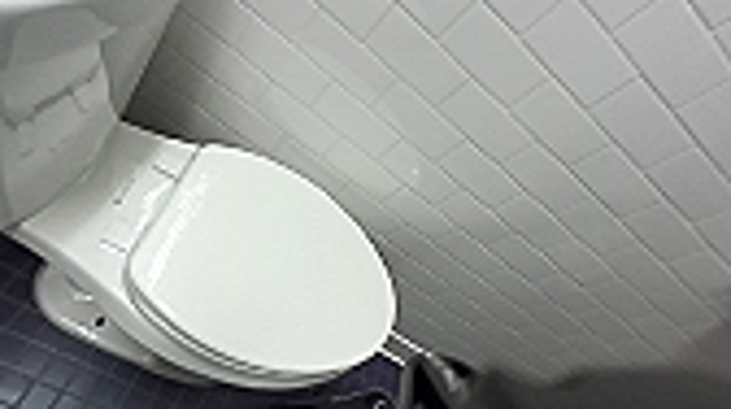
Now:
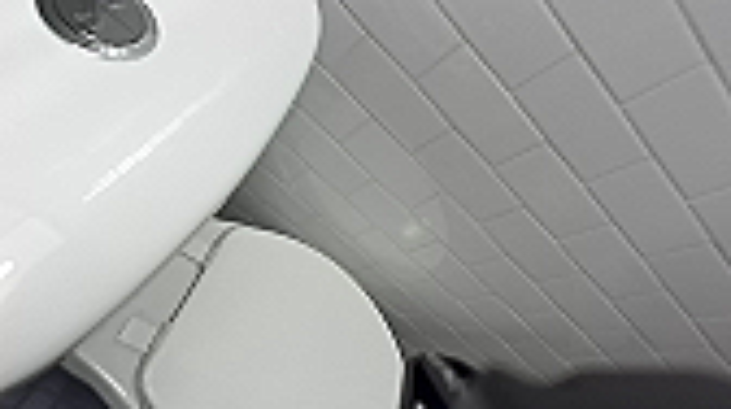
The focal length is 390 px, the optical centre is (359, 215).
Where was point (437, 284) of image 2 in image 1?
[409, 191]
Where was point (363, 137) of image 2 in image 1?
[316, 33]
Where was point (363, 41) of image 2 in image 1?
out of view
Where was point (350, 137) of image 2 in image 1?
[305, 36]
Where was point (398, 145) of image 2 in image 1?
[349, 35]
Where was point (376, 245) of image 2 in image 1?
[346, 159]
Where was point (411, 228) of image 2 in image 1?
[375, 130]
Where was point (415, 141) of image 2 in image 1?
[364, 27]
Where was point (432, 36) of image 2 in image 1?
out of view
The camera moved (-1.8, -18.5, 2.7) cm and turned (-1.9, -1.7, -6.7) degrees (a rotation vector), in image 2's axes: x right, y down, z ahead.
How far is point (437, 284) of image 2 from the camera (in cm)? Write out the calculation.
Same point in image 1: (409, 191)
Lens distortion: small
Corrected for the turn = (409, 191) rotated by (1.9, 1.7, 6.7) degrees = (424, 185)
Disparity in y = 185 − 284 = -99 px
Pixels from centre = 185 − 215 = -30 px
Depth = (focal length × move down − pixels from centre × move ahead) / disparity = (390 × (-18.5) − (-30) × 2.7) / (-99) = (-7215 − (-81)) / (-99) = -7134 / (-99) = 72.1 cm
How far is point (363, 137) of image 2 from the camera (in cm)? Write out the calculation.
Same point in image 1: (316, 33)
Lens distortion: small
Corrected for the turn = (316, 33) rotated by (1.9, 1.7, 6.7) degrees = (350, 14)
Disparity in y = 14 − 137 = -123 px
Pixels from centre = 14 − 215 = -201 px
Depth = (focal length × move down − pixels from centre × move ahead) / disparity = (390 × (-18.5) − (-201) × 2.7) / (-123) = (-7215 − (-542.7)) / (-123) = -6672.3 / (-123) = 54.2 cm
